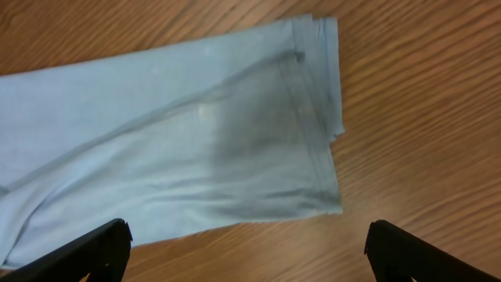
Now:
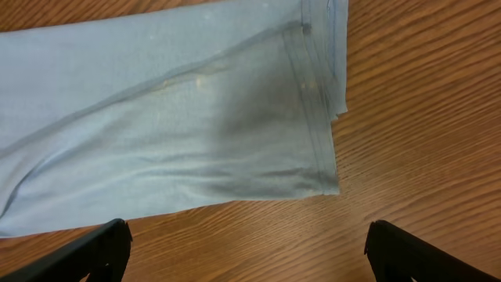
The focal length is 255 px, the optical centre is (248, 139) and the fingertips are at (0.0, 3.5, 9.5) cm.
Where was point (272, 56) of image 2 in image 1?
[269, 84]
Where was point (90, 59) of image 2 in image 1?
[98, 93]
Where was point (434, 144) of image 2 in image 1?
[432, 159]
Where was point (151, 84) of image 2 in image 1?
[156, 115]
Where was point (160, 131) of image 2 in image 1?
[165, 158]
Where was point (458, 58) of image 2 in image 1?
[447, 76]
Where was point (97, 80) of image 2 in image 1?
[105, 113]
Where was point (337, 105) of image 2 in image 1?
[334, 126]
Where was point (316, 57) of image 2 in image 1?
[311, 82]
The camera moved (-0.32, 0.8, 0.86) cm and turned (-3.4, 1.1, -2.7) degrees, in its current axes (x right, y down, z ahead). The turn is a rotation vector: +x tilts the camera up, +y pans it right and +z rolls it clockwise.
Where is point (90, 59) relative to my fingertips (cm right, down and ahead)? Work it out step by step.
In image 1: (98, 93)
Lens distortion: small, but the shift is too small to rely on once the turn is undone
Estimated depth: about 22.9 cm
Right of the camera: about -14.4 cm
Down from the camera: about -7.3 cm
Offset = (right, down, depth) - fingertips = (-14.4, -7.3, 22.9) - (0.0, 3.5, 9.5) = (-14.4, -10.8, 13.4) cm
Between the fingers? no
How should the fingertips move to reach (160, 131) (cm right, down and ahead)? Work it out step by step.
In image 1: (165, 158)
Lens distortion: small
Corrected for the turn = (165, 158) rotated by (3.4, -1.1, 2.7) degrees = (159, 139)
Shift in y = 139 - 131 = 8 px, too small to triangulate
Estimated depth: about 24.9 cm
Right of the camera = (x - centre x) * depth / focal length = (160 - 248) * 24.9 / 255 = -8.6 cm
Down from the camera = (y - centre y) * depth / focal length = (131 - 139) * 24.9 / 255 = -0.8 cm
Offset = (right, down, depth) - fingertips = (-8.6, -0.8, 24.9) - (0.0, 3.5, 9.5) = (-8.6, -4.3, 15.4) cm
Between the fingers? no
